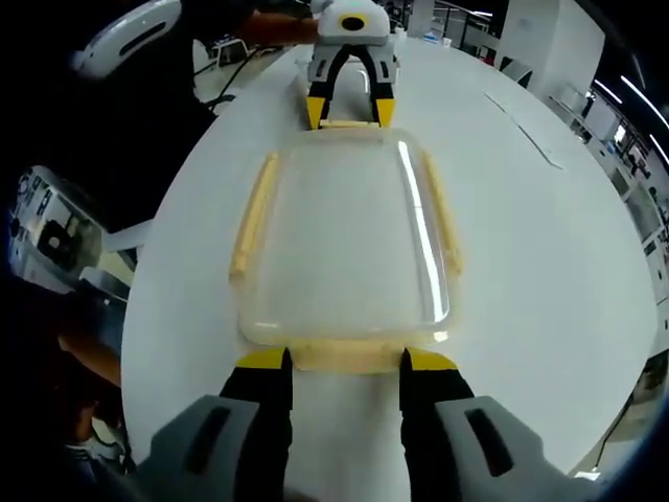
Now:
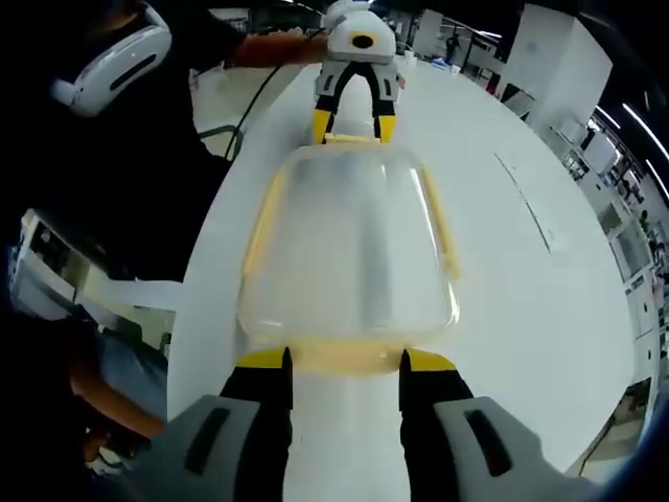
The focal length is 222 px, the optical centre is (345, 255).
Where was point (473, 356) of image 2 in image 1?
[485, 223]
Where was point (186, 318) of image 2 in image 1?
[169, 207]
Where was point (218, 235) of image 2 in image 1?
[212, 144]
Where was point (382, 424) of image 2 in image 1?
[376, 293]
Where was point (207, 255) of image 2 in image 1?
[199, 158]
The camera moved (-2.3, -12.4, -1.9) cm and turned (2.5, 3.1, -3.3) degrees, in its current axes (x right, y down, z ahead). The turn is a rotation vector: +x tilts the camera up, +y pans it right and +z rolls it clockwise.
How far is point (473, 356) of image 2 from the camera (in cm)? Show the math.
In image 1: (485, 223)
Lens distortion: too large to triangulate
Estimated depth ≈ 19.4 cm
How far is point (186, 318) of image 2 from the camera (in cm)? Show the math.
In image 1: (169, 207)
Lens distortion: too large to triangulate
Estimated depth ≈ 18.9 cm
